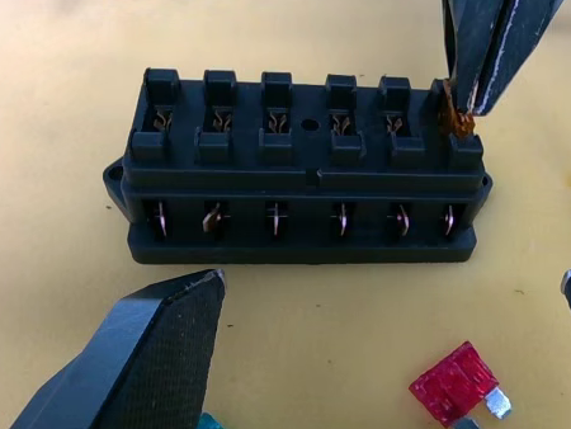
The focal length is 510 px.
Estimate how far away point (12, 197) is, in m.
0.156
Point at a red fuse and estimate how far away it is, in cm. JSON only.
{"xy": [461, 381], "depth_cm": 12.2}
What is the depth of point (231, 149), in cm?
13.0
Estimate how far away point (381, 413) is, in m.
0.121
